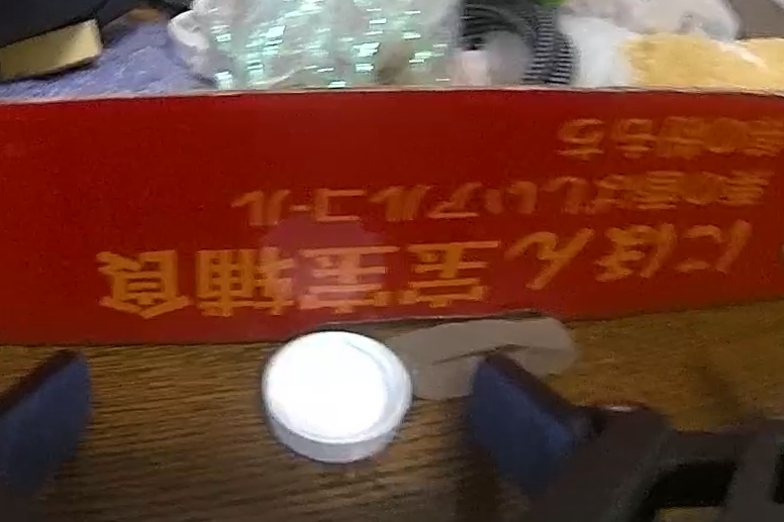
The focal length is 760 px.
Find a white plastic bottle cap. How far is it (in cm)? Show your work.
Position in the image: (335, 394)
Opposite edges: (263, 397), (410, 397)
Apparent size = 410 − 263 = 147 px
True size ≈ 3.1 cm
Distance = focal length × true size / apparent size = 760 × 3.1 / 147 = 16.0 cm
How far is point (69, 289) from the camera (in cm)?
15.7
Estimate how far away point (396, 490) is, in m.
0.14
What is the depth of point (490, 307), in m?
0.17
